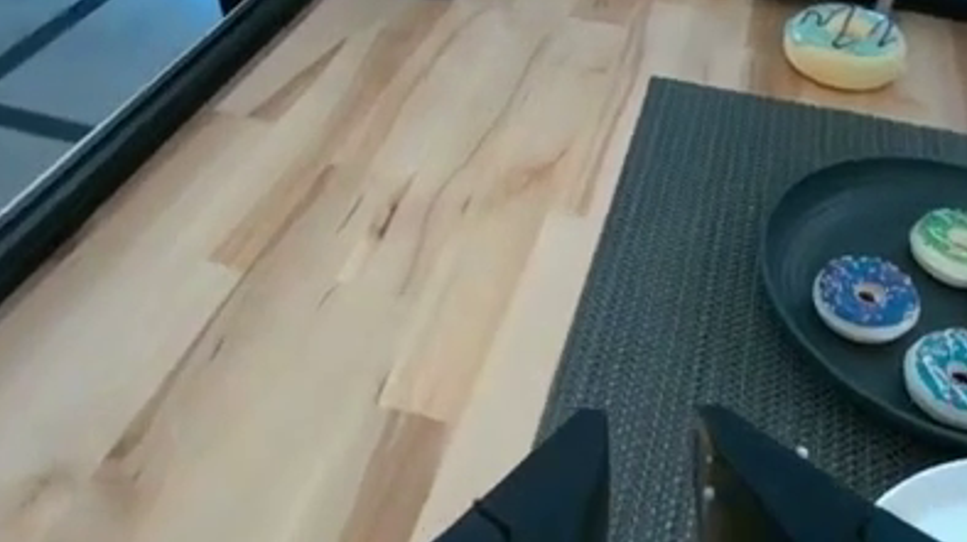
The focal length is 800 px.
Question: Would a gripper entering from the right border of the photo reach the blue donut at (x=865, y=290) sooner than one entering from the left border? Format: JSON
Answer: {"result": "yes"}

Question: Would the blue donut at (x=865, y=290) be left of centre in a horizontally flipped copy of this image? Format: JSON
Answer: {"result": "yes"}

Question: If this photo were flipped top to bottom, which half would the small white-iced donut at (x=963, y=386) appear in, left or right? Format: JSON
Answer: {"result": "right"}

